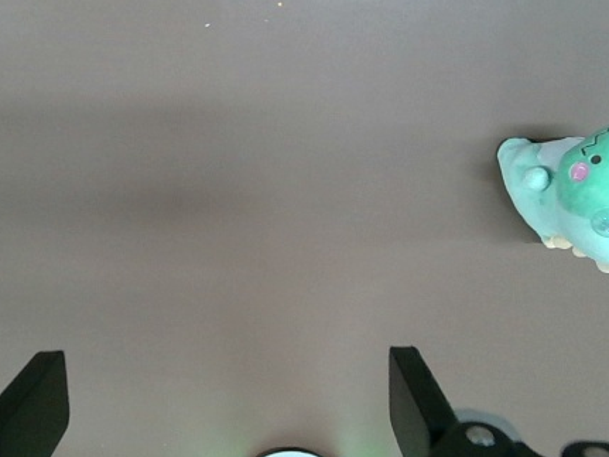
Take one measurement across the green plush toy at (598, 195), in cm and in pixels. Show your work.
Physical size ≈ 12.7 cm
Endpoints: (591, 135), (608, 271)
Apparent size = √((608 − 591)² + (271 − 135)²) = 137 px
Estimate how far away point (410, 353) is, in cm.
15.2
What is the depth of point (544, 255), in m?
0.65
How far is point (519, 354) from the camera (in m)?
0.68
